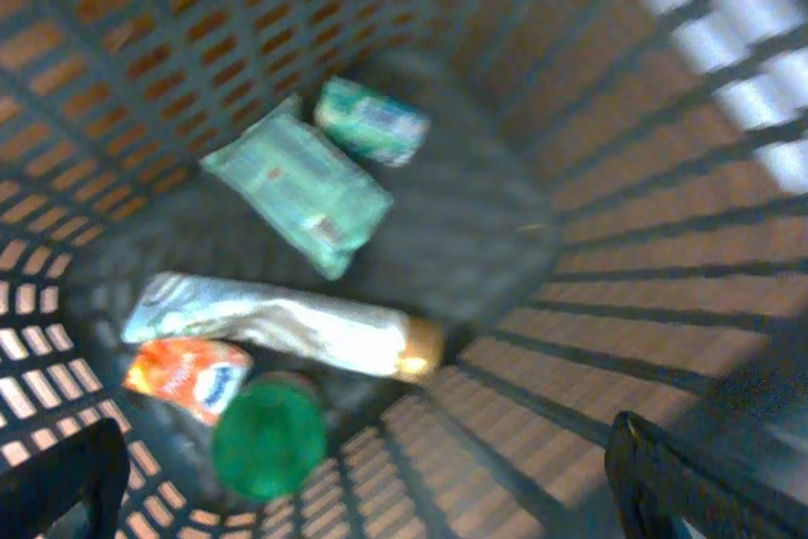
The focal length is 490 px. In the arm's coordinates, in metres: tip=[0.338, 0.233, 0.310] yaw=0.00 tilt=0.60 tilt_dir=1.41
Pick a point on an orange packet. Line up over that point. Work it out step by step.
Orange packet: pixel (187, 372)
Spot straight below the gripper: (331, 364)
Gap right in the image ≈ -0.100 m
Gap up in the image ≈ -0.006 m
Image right, in the arm's axes = (cos(yaw), sin(yaw)) = (cos(0.00), sin(0.00)) = (1.000, 0.000)
Image up, in the arm's axes = (-sin(yaw), cos(yaw)) = (0.000, 1.000)
Move = gap right * image right + gap up * image up = -0.100 * (1.000, 0.000) + (-0.006) * (0.000, 1.000) = (-0.100, -0.006) m
Goal = tip + move = (0.338, 0.233) + (-0.100, -0.006) = (0.238, 0.227) m
Distance to move = sqrt((-0.100)^2 + (-0.006)^2) = 0.100 m
Lined up already (within 0.02 m)? 0.100 >= 0.02, so no
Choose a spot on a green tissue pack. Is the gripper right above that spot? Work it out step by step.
Green tissue pack: pixel (314, 195)
Spot straight below the gripper: (331, 364)
Gap right in the image ≈ -0.015 m
Gap up in the image ≈ 0.121 m
Image right, in the arm's axes = (cos(yaw), sin(yaw)) = (cos(0.00), sin(0.00)) = (1.000, 0.000)
Image up, in the arm's axes = (-sin(yaw), cos(yaw)) = (0.000, 1.000)
Move = gap right * image right + gap up * image up = -0.015 * (1.000, 0.000) + 0.121 * (0.000, 1.000) = (-0.015, 0.121) m
Goal = tip + move = (0.338, 0.233) + (-0.015, 0.121) = (0.323, 0.354) m
Distance to move = sqrt((-0.015)^2 + 0.121^2) = 0.122 m
Lined up (within 0.02 m)? 0.122 >= 0.02, so no
